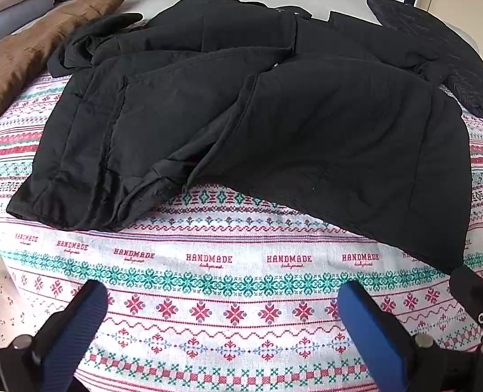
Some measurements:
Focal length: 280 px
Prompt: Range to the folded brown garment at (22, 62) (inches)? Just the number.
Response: 14.7

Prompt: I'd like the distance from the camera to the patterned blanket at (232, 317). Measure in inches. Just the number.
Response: 8.1

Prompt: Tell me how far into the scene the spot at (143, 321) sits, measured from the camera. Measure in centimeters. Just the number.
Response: 19.8

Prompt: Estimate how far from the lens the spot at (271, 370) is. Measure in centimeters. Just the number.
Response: 18.0

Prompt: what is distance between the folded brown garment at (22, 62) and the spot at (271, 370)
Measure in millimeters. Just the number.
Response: 645

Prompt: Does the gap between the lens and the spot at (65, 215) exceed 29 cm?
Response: No.

